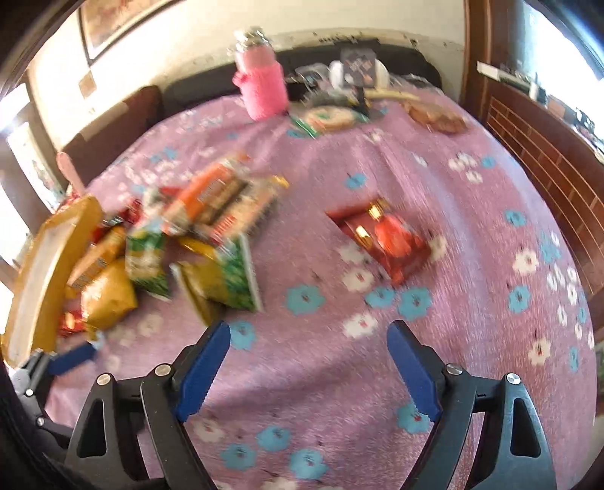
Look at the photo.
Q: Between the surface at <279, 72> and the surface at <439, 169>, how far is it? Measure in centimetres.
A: About 31.2cm apart.
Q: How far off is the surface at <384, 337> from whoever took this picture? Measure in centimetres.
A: Looks like 13.1cm.
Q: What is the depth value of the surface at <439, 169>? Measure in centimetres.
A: About 21.3cm from the camera.
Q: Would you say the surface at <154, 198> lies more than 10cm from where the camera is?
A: yes
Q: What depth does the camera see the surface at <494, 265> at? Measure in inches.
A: 5.5in from the camera.
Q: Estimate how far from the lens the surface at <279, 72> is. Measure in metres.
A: The camera is 0.306m from the surface at <279, 72>.
